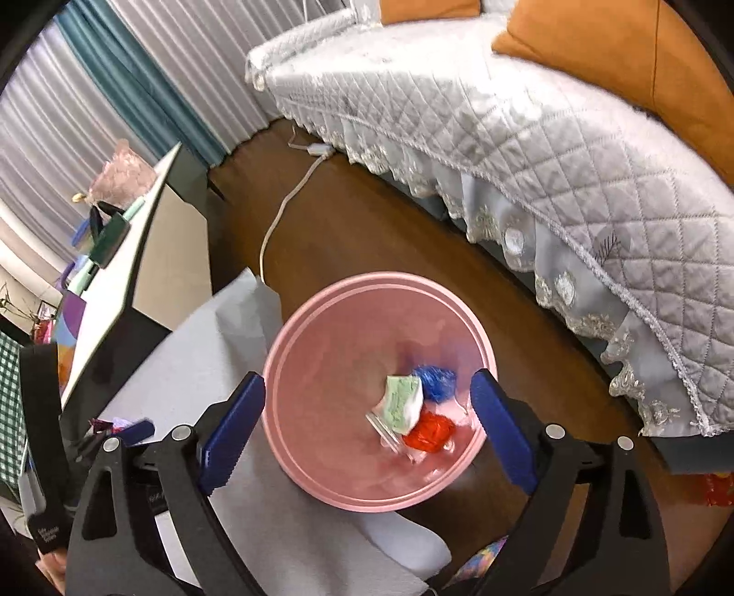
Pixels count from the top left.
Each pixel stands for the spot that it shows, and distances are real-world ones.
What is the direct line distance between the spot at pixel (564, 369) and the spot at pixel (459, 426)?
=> 22.1 cm or so.
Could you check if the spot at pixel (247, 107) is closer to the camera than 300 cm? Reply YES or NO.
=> YES
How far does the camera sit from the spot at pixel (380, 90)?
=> Somewhere near 37.3 cm.
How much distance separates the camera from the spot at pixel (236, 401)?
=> About 8.6 cm from the camera.
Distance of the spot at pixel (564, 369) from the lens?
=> It's 40.9 cm away.
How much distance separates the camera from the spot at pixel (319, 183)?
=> Somewhere near 95.9 cm.
